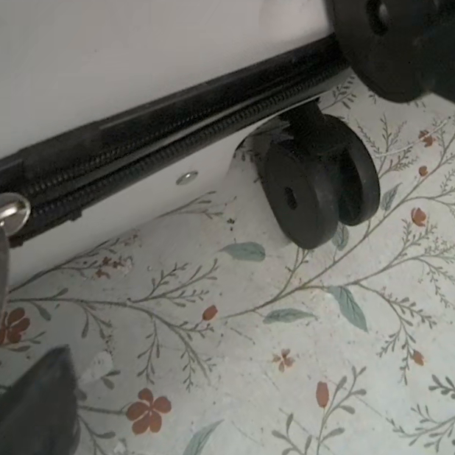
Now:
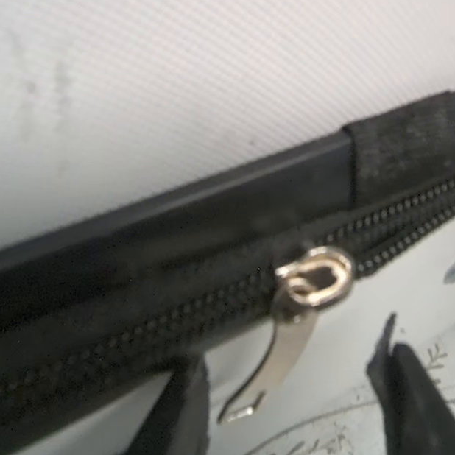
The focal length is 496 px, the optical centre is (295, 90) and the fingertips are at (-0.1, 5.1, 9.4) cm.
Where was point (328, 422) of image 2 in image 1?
[128, 228]
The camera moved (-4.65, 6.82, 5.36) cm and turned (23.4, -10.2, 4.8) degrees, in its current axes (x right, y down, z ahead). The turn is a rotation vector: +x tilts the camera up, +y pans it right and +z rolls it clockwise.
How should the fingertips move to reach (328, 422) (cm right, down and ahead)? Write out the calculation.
In image 1: (128, 228)
Lens distortion: small
Corrected for the turn = (128, 228) rotated by (-23.4, 10.2, -4.8) degrees = (219, 491)
Shift in x = 219 - 328 = -109 px
Pixels from centre = 219 - 295 = -76 px
Depth = (focal length * move right - pixels from centre * move ahead) / shift = (496 * (-4.65) - (-76) * 5.36) / (-109) = (-2306.4 - (-407.36)) / (-109) = -1899.04 / (-109) = 17.4 cm
Right of the camera ~ 1.2 cm
Down from the camera ~ 10.9 cm
Offset = (right, down, depth) - fingertips = (1.2, 10.9, 17.4) - (-0.1, 5.1, 9.4) = (1.3, 5.8, 8.0) cm
Would the fingertips close on that exact spot? no
